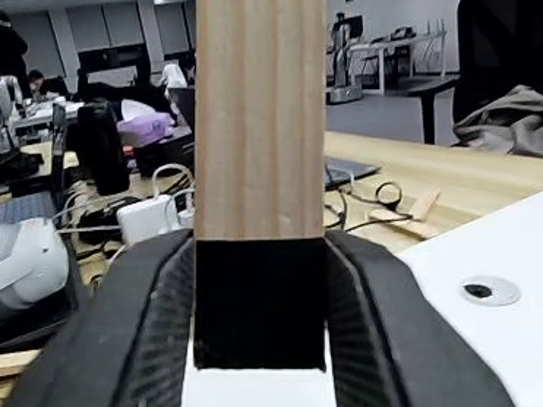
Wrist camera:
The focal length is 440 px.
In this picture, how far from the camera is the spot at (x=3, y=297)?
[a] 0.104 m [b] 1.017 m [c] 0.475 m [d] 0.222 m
c
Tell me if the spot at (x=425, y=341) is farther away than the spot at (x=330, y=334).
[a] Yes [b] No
b
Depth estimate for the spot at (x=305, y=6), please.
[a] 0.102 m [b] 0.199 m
a
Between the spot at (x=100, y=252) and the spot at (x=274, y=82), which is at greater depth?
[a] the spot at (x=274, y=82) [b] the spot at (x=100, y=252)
b
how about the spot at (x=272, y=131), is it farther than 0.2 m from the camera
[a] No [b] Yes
a
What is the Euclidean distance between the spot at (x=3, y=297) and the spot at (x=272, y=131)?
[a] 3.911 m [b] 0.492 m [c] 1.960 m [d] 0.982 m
b
